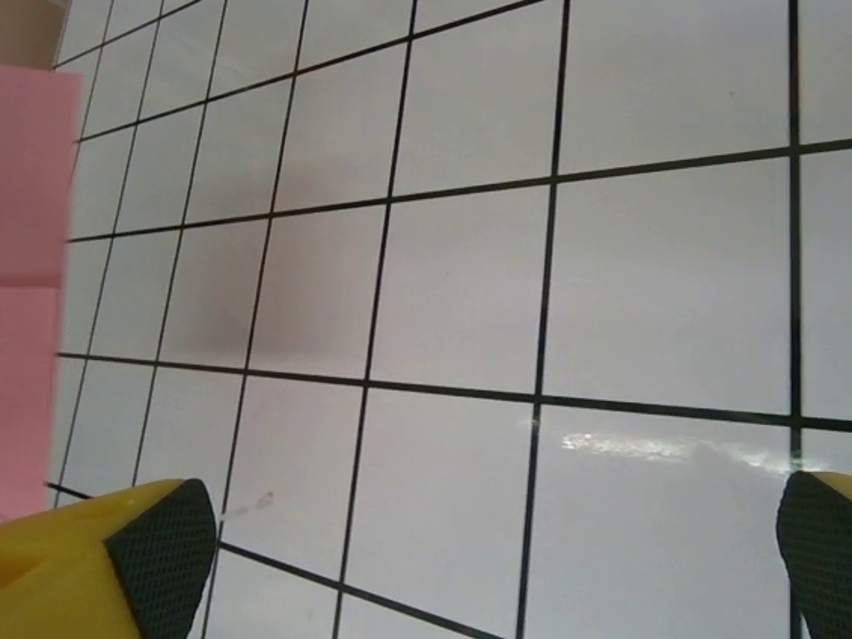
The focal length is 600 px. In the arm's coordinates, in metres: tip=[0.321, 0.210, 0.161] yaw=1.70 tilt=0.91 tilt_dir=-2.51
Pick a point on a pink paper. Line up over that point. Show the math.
Pink paper: at (38, 270)
Spot straight below the gripper: (711, 483)
Offset right in the image: about -0.193 m
Offset up in the image: about 0.079 m
Image right, in the arm's axes = (cos(yaw), sin(yaw)) = (cos(1.70), sin(1.70)) = (-0.129, 0.992)
Image up, in the arm's axes = (-sin(yaw), cos(yaw)) = (-0.992, -0.129)
Move = offset right * image right + offset up * image up = -0.193 * (-0.129, 0.992) + 0.079 * (-0.992, -0.129) = (-0.053, -0.202) m
New position = tip + move = (0.321, 0.210) + (-0.053, -0.202) = (0.268, 0.008) m
Length of the move = sqrt((-0.053)^2 + (-0.202)^2) = 0.209 m
Lined up before the move (within 0.02 m)? 0.209 >= 0.02, so no
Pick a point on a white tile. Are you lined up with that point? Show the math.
White tile: at (450, 492)
Spot straight below the gripper: (711, 483)
Offset right in the image: about -0.115 m
Offset up in the image: about -0.002 m
Image right, in the arm's axes = (cos(yaw), sin(yaw)) = (cos(1.70), sin(1.70)) = (-0.129, 0.992)
Image up, in the arm's axes = (-sin(yaw), cos(yaw)) = (-0.992, -0.129)
Move = offset right * image right + offset up * image up = -0.115 * (-0.129, 0.992) + (-0.002) * (-0.992, -0.129) = (0.017, -0.114) m
New position = tip + move = (0.321, 0.210) + (0.017, -0.114) = (0.338, 0.096) m
Length of the move = sqrt(0.017^2 + (-0.114)^2) = 0.115 m
Lined up (within 0.02 m)? 0.115 >= 0.02, so no
